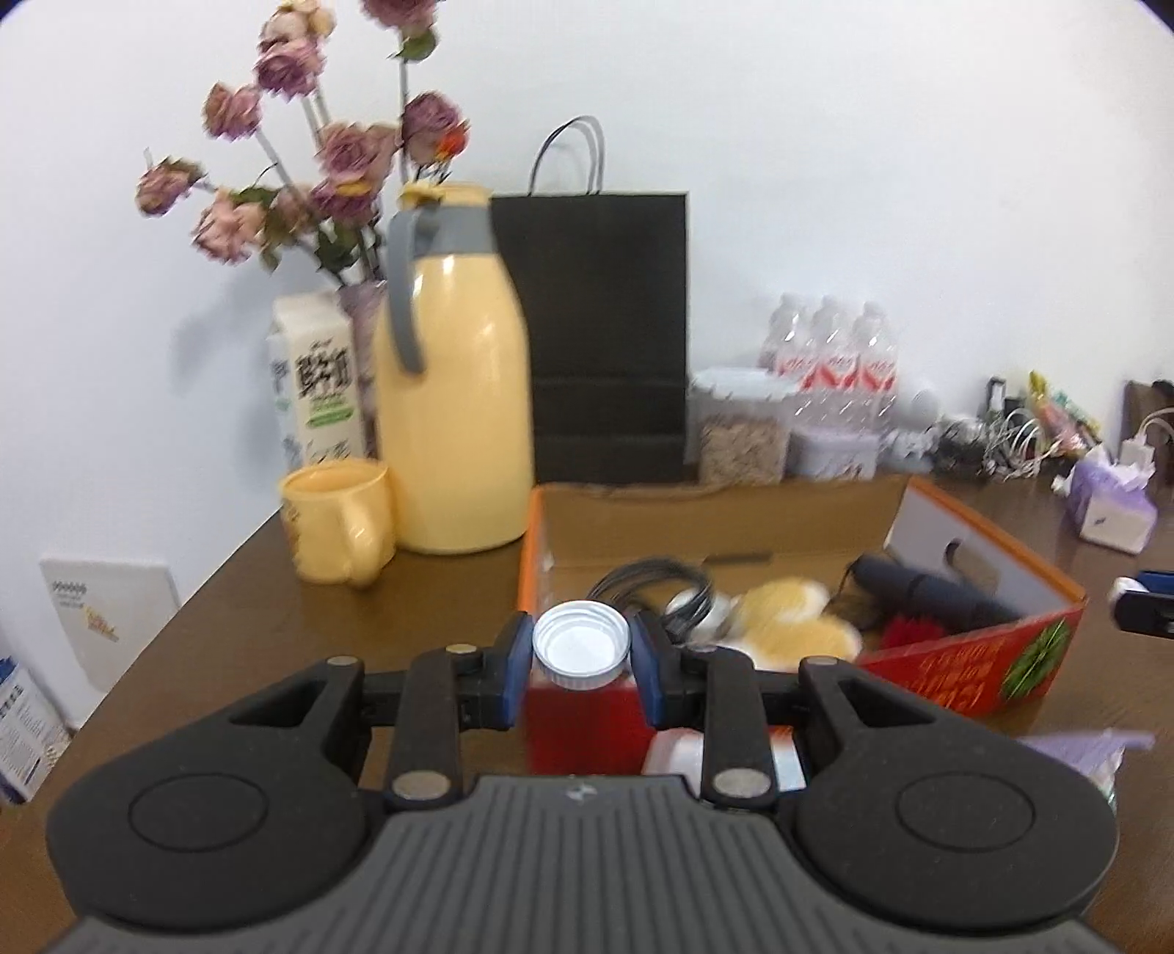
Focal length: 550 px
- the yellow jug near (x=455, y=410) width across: 14 cm
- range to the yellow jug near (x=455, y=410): 43 cm
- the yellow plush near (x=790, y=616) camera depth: 27 cm
